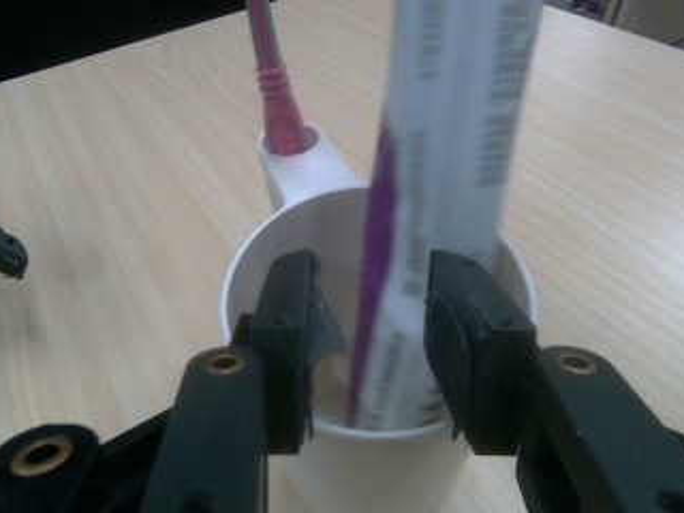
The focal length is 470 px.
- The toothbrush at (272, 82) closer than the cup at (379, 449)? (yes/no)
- no
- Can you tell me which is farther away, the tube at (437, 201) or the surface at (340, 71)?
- The surface at (340, 71), by depth.
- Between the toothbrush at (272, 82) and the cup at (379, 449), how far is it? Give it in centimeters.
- Best guess: 10.8 cm.
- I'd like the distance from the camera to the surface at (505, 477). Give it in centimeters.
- 17.6 cm or so.
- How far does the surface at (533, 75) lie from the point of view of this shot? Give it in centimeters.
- Maybe 37.6 cm.
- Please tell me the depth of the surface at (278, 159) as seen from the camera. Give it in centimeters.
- Roughly 14.9 cm from the viewpoint.
